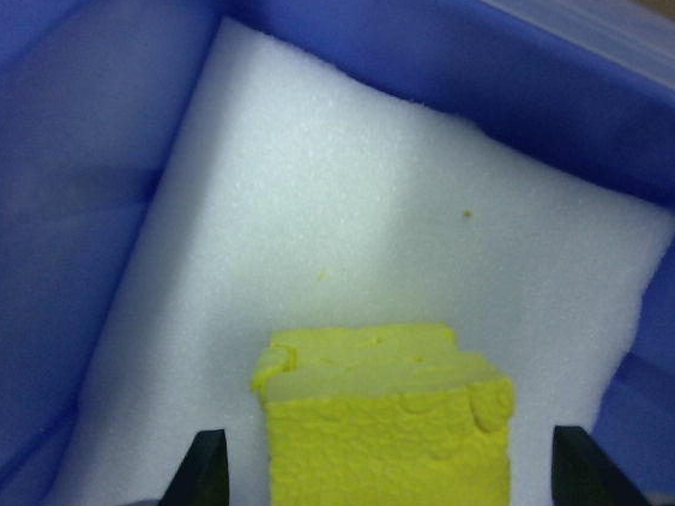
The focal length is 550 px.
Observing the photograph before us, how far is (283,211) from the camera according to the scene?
167 millimetres

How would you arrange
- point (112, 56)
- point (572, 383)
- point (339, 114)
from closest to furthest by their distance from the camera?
point (112, 56) < point (339, 114) < point (572, 383)

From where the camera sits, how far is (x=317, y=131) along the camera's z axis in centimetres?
16.5

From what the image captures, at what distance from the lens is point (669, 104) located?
0.141 m

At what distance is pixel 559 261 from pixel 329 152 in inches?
3.21

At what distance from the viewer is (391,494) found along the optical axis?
0.122 metres

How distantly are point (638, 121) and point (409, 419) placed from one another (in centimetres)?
10.3

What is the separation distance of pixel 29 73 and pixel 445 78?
108 millimetres

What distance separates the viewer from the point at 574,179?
0.574 feet

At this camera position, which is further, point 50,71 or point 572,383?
point 572,383

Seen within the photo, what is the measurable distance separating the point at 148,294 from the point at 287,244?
0.044m

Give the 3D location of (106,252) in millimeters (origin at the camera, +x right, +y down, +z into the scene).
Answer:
(-63, 0, 152)

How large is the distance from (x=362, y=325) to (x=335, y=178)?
4.7 centimetres

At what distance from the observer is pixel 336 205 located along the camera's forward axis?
0.552 ft

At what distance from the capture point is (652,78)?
14.1cm

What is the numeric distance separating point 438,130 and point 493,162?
20mm

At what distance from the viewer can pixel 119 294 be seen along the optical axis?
0.168 meters

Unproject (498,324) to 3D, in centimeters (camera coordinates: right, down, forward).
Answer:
(5.2, 2.3, 17.9)

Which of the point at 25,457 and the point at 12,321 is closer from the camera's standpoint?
the point at 12,321

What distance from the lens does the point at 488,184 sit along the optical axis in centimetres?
17.1

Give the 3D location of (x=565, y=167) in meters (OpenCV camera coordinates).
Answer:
(0.075, -0.028, 0.180)

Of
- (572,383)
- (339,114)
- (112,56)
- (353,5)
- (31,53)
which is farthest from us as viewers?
(572,383)
